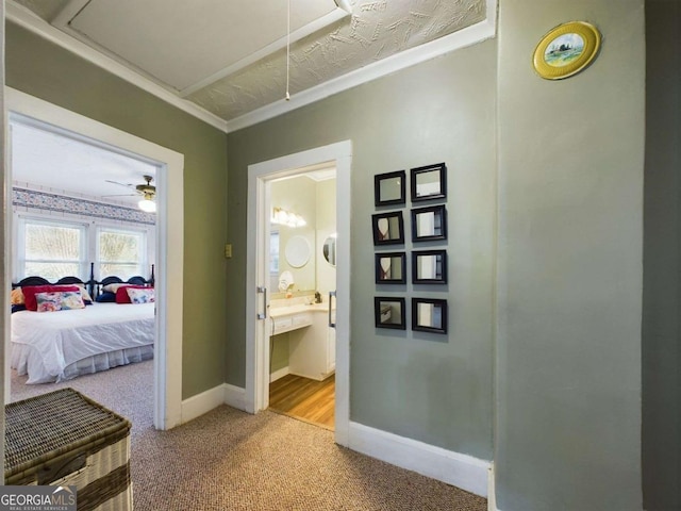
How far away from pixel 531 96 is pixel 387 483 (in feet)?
6.52

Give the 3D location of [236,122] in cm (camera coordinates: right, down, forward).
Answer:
(-85, -109, 262)

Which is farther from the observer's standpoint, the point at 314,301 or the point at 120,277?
the point at 120,277

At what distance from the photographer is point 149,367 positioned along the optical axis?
3705 mm

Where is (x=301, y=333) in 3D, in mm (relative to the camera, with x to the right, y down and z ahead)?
(-424, 854, 3477)

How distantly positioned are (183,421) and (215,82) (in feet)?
7.86

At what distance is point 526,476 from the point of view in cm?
123

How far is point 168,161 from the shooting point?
2258mm

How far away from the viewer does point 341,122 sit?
6.98ft

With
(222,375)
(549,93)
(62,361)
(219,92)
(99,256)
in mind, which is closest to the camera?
(549,93)

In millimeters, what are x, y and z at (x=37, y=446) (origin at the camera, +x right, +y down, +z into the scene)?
(-1033, 651, 1086)

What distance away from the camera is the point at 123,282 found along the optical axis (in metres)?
5.79

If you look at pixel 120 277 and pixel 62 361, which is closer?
pixel 62 361

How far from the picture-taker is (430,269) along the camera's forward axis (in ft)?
5.91

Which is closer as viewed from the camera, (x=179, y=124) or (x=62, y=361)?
(x=179, y=124)

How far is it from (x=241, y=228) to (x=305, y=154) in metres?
0.82

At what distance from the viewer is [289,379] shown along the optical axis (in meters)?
3.35

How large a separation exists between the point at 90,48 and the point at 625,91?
101 inches

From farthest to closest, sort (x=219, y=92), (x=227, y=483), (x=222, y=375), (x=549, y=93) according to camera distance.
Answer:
(x=222, y=375) > (x=219, y=92) > (x=227, y=483) > (x=549, y=93)

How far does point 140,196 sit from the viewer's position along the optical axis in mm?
5238

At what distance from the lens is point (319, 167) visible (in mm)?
2258

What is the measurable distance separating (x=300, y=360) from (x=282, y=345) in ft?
0.84

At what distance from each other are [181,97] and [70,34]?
0.65m
